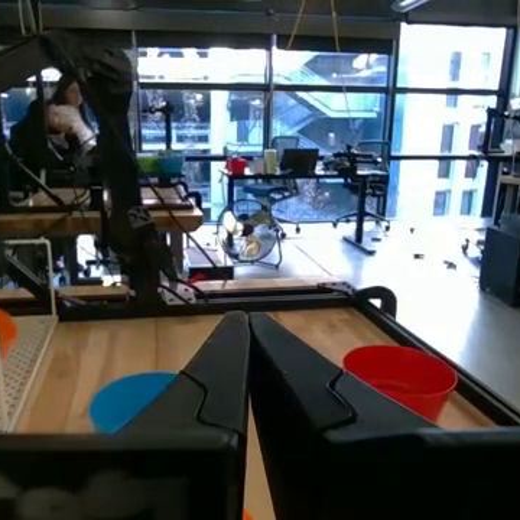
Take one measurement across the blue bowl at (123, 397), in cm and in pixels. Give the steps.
Real span ~ 8.1 cm
Edge pixels: (94, 424), (152, 372)
Span in the image = sqrt((152 - 94)**2 + (424 - 372)**2) = 78 px
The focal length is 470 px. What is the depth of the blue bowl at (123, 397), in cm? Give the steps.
Depth = focal length * real span / span in the image = 470 * 8.1 / 78 = 48.8 cm
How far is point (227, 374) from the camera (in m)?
0.074
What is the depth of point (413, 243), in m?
5.052
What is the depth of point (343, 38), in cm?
482.4
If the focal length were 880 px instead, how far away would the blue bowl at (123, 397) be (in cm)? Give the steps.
Depth = focal length * real span / span in the image = 880 * 8.1 / 78 = 91.4 cm
